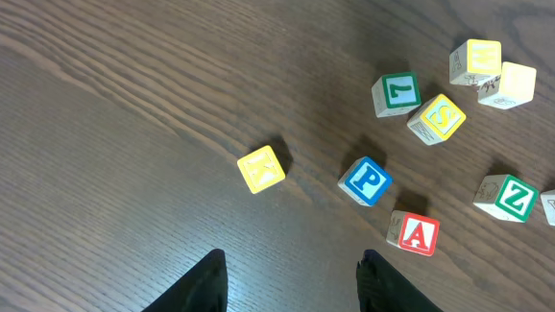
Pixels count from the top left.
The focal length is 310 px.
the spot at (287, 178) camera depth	28.0 cm.
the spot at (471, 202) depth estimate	27.6 cm.
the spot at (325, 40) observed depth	29.5 cm.
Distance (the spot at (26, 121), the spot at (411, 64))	35.9 cm.
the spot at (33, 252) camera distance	27.5 cm.
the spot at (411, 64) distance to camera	29.1 cm.
